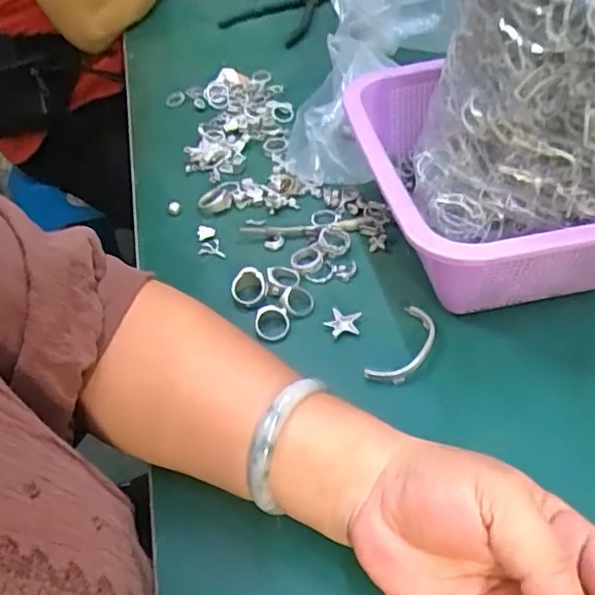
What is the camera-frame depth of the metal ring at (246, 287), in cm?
42.1
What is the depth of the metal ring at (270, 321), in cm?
39.7
